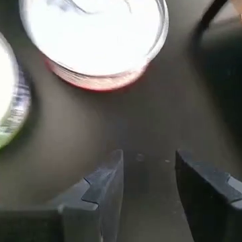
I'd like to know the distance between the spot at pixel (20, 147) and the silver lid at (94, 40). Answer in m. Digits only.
0.084
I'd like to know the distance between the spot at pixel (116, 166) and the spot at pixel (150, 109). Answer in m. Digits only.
0.084
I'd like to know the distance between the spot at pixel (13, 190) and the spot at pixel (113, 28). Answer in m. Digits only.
0.116
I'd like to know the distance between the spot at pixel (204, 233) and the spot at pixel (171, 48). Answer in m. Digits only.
0.139
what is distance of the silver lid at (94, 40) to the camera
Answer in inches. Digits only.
4.7
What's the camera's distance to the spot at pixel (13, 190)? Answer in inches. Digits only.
5.5
